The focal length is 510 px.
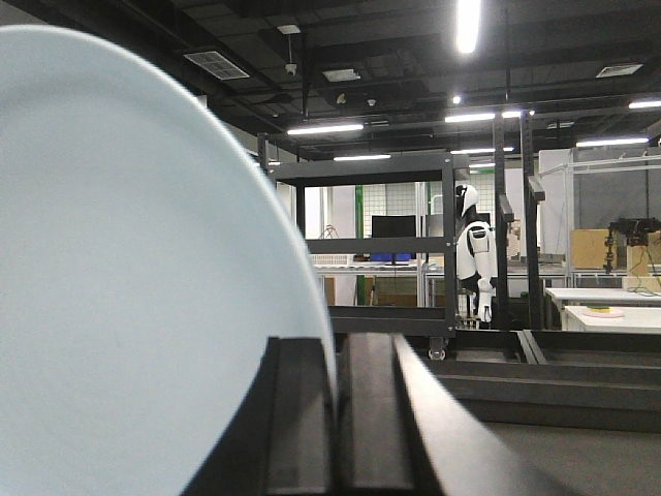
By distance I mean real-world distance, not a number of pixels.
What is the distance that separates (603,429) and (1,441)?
103.8cm

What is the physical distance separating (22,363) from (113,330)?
0.04m

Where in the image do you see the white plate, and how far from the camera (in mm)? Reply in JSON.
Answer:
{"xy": [125, 290], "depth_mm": 152}

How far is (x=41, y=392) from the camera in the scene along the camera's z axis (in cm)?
16.0

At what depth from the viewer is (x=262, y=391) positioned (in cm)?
9.0

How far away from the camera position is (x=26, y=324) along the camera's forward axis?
162 mm

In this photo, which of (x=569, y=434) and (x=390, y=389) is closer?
(x=390, y=389)

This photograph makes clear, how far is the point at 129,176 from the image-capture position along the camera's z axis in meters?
0.15

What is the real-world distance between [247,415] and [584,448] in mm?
960

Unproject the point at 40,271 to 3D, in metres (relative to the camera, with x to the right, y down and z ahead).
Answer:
(-0.090, 0.013, 0.160)

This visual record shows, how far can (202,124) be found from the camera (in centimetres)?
12.7

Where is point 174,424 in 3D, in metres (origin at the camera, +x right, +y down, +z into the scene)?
(-0.044, 0.055, 0.147)

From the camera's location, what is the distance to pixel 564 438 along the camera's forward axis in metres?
0.91

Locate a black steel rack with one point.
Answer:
(372, 168)

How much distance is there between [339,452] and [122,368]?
0.10 m

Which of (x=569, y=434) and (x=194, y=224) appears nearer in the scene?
(x=194, y=224)

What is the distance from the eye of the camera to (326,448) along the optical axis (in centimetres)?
7.6

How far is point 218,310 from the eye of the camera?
0.470 ft

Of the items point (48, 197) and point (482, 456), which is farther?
point (48, 197)
